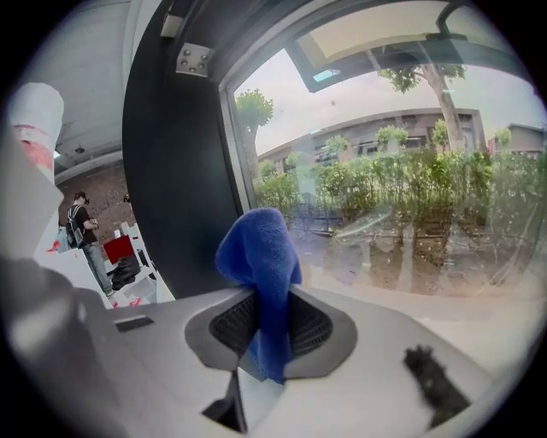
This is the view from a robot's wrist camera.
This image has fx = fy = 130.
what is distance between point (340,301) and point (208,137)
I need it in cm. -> About 20.3 centimetres apart.
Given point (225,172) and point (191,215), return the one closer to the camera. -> The nearer one is point (191,215).
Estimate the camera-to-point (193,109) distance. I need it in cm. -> It's about 11.2 centimetres away.
